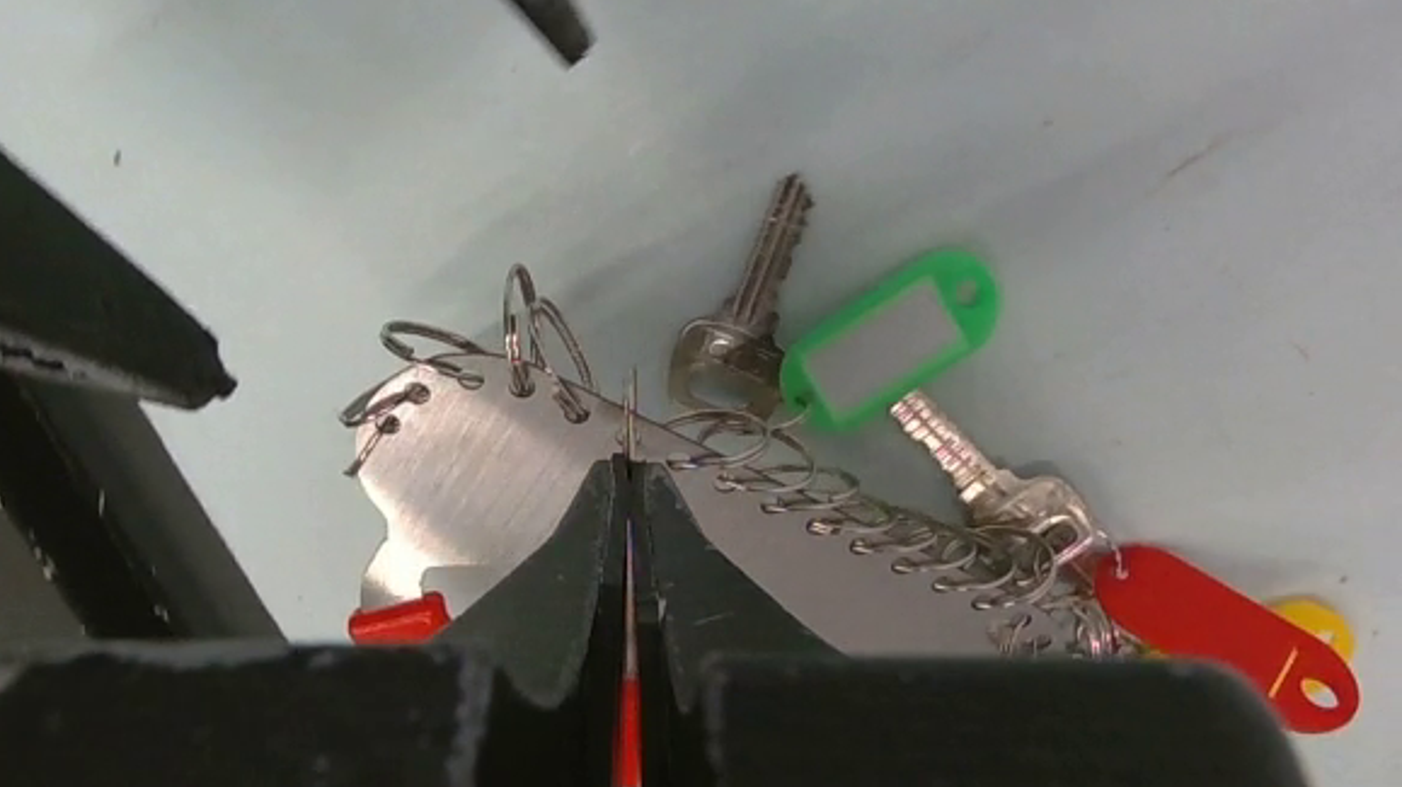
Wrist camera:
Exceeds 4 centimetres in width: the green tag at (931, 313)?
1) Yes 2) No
2

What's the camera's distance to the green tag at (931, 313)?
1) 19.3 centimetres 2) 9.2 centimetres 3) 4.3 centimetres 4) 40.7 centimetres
1

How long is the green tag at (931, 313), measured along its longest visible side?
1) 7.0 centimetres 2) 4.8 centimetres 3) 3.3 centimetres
2

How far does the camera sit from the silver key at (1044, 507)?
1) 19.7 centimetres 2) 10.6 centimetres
1

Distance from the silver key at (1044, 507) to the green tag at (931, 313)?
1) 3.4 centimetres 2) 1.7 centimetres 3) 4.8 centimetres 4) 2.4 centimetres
3

